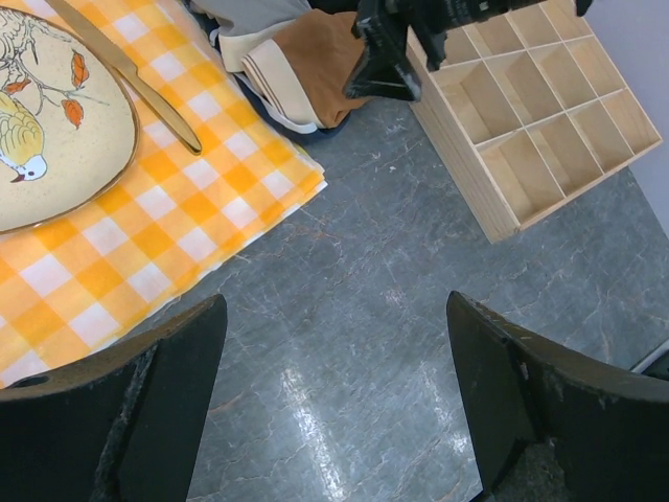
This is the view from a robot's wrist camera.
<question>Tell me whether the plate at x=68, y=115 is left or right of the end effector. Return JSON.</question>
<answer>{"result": "left"}</answer>
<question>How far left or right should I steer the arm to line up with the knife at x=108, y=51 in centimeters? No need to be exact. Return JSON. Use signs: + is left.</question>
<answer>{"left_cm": 22}</answer>
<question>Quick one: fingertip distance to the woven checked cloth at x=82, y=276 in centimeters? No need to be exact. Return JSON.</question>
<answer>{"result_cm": 26}</answer>
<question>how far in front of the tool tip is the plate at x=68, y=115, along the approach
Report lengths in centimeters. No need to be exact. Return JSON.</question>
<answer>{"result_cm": 23}</answer>
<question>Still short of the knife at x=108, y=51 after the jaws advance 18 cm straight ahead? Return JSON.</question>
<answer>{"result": true}</answer>
